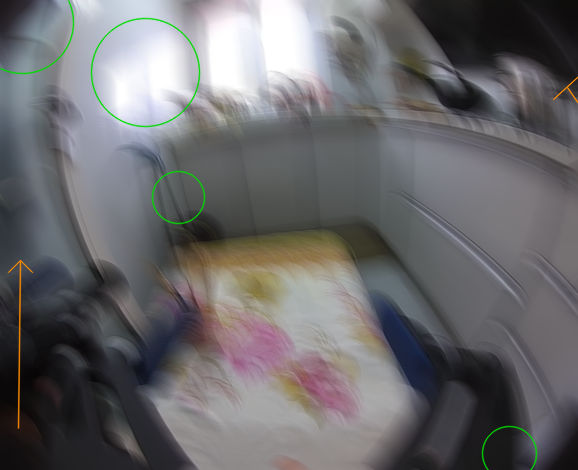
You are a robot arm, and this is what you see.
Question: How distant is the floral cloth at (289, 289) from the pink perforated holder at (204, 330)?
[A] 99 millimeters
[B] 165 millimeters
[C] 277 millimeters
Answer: C

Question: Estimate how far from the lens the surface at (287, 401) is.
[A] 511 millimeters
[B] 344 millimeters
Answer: B

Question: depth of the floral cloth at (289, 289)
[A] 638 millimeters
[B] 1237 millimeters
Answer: A

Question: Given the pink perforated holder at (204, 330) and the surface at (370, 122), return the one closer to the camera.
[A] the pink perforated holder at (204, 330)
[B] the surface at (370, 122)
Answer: A

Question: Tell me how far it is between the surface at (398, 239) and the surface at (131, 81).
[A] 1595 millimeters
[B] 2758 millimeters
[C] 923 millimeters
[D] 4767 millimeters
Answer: A

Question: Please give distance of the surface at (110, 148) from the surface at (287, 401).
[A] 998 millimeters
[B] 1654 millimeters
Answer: A

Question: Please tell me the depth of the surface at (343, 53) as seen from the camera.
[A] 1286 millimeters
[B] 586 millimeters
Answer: A

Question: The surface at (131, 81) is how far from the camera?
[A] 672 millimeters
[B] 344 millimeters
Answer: A

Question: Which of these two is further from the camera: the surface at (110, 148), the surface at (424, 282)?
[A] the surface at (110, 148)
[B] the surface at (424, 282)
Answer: B

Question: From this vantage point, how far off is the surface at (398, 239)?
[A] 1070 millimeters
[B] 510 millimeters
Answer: A

